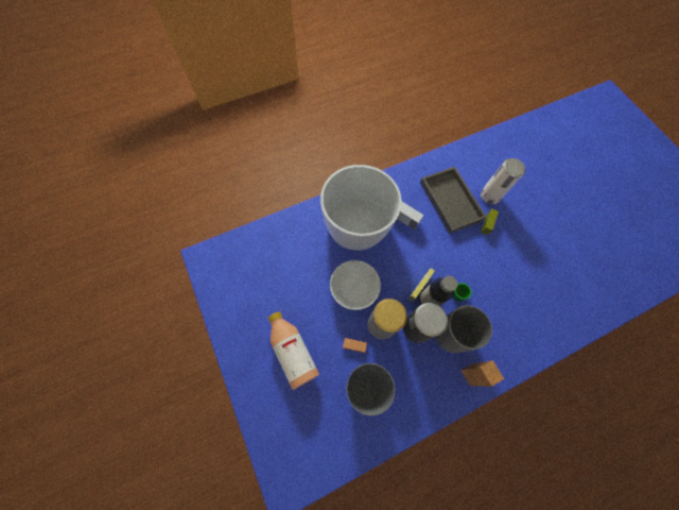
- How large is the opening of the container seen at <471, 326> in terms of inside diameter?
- 8.2 cm
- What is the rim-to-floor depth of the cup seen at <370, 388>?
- 11.5 cm
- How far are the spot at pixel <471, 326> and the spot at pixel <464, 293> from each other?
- 8.4 cm
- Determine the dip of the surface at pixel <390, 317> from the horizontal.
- 0 degrees
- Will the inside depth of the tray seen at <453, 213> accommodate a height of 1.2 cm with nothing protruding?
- yes
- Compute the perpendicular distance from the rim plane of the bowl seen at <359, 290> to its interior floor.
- 4.1 cm
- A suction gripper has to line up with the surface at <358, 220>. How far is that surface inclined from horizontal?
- 0 degrees
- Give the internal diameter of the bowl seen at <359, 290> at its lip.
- 11.0 cm
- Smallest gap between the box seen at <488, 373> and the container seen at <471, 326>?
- 3.0 cm
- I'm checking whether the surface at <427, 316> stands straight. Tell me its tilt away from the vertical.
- 90 degrees
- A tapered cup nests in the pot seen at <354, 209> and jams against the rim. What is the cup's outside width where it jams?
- 17.1 cm
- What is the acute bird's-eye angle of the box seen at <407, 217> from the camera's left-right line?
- 36 degrees
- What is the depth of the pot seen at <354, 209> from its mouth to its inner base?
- 12.0 cm
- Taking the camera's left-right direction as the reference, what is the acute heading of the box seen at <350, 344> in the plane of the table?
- 12 degrees
